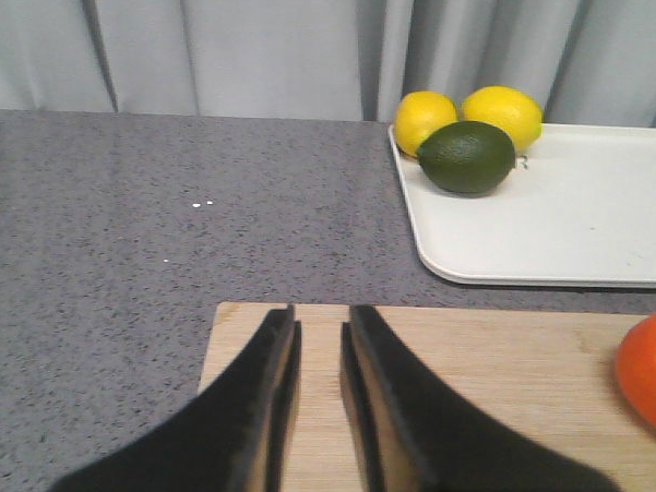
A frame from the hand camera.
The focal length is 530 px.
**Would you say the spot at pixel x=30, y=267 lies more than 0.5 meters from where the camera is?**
no

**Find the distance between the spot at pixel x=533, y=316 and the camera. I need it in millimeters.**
363

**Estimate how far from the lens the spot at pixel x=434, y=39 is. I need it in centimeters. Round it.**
60

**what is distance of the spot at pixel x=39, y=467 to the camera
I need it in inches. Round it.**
11

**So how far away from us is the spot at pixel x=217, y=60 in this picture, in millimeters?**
559

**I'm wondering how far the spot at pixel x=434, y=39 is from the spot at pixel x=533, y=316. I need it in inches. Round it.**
14

